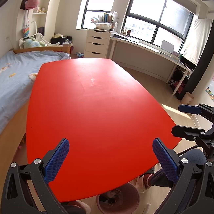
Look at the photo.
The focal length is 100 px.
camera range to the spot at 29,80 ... 47.9 cm
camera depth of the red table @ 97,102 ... 35.8 cm
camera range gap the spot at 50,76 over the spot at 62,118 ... 15.7 cm
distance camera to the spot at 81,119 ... 29.2 cm
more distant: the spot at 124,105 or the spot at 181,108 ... the spot at 124,105
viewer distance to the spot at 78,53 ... 182.5 cm
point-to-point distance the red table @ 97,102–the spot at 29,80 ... 48.8 cm
